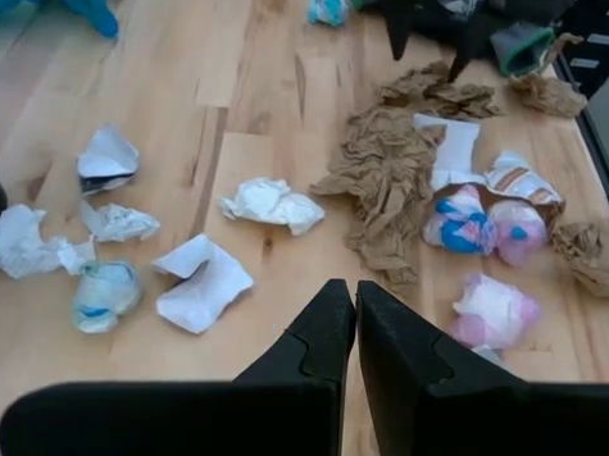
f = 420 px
camera range to the spot at column 573, row 46 (meters): 0.673
the spot at column 540, row 194 depth (from camera) (meters): 0.330
3D dist the spot at column 176, row 159 to the spot at column 540, row 194 (meters): 0.305
the spot at column 176, row 159 distance from viewpoint (meters): 0.362
d(the spot at column 573, row 46, the spot at column 114, row 191) (meters): 0.740
the spot at column 590, row 203 z-depth (meters): 0.379
